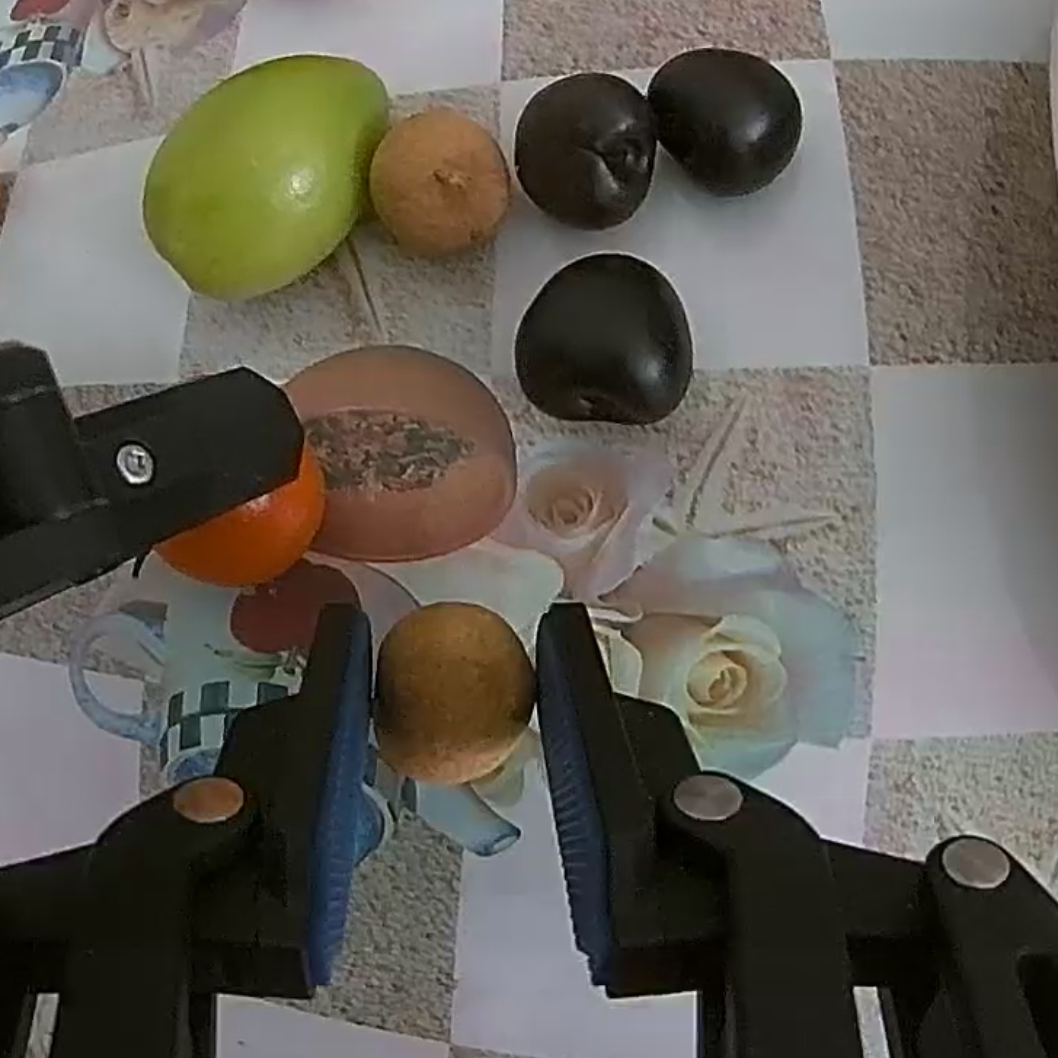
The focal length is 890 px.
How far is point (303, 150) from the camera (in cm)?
14.9
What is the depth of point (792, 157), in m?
0.15
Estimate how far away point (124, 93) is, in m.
0.21
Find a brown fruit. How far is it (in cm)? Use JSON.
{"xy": [450, 673], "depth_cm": 11.6}
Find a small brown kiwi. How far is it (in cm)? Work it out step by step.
Pixel: (443, 187)
Edge pixels: (416, 114), (462, 252)
Size in pixels = √((462 - 416)² + (252 - 114)²) = 145 px
Actual size ≈ 2.6 cm
Distance = focal length · actual size / size in pixels = 890 · 2.6 / 145 = 16.0 cm
